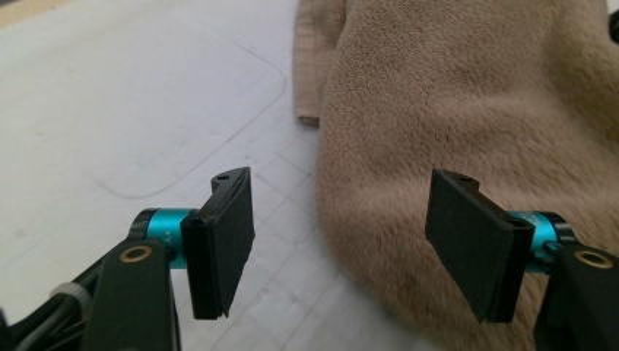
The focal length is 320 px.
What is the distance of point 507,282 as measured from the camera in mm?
68

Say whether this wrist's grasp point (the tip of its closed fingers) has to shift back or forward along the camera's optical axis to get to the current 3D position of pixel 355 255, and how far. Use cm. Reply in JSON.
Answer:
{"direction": "forward", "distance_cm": 3.6}

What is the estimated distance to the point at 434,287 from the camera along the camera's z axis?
0.391ft

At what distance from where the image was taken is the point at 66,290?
0.07 meters

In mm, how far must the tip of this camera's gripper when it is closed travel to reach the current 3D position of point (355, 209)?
43

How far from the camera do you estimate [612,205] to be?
13.2 cm

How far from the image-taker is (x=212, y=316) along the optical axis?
0.237 ft

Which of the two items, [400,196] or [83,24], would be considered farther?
[83,24]

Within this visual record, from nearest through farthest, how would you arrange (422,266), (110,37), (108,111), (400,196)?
(422,266)
(400,196)
(108,111)
(110,37)

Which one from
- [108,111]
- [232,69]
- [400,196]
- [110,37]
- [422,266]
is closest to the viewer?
[422,266]

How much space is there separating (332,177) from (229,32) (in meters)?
0.18

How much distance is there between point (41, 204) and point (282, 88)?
0.532 ft

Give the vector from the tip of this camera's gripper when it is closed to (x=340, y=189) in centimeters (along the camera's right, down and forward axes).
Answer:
(0.6, 0.1, 5.2)

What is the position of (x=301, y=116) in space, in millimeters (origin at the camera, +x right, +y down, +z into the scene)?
(-4, -39, 213)

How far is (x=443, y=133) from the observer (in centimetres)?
16.2

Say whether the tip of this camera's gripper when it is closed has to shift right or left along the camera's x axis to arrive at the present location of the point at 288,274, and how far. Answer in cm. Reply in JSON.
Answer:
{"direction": "left", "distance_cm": 2.0}

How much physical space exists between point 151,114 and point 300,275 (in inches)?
5.81

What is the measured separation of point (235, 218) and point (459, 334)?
95mm

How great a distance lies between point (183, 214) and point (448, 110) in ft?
0.47

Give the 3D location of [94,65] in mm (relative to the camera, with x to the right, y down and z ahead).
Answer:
(-164, -84, 241)

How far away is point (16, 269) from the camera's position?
15.0 centimetres

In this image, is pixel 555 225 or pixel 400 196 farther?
pixel 400 196

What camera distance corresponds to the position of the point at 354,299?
0.15 meters

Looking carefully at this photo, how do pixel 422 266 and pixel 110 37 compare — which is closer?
pixel 422 266

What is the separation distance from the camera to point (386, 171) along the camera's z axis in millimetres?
162

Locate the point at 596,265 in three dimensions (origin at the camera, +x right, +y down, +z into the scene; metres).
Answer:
(0.058, 0.018, 0.063)

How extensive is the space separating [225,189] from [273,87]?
16.2cm
